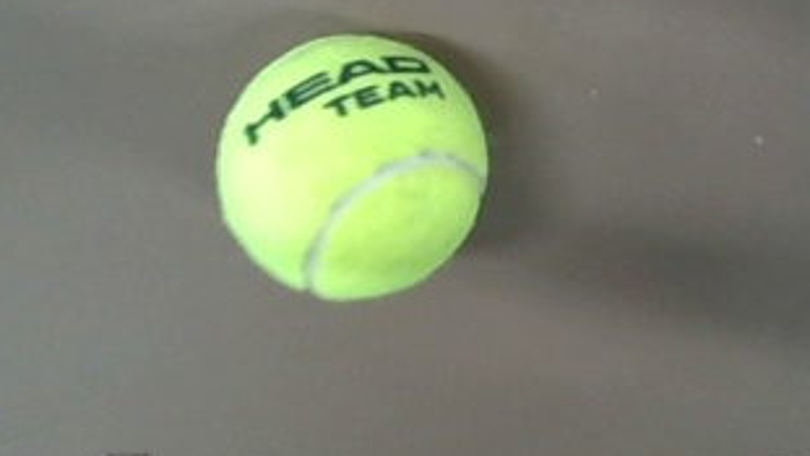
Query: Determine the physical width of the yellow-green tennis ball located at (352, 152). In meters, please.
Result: 0.06 m.
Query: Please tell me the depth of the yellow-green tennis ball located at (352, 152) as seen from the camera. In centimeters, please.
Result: 22 cm.
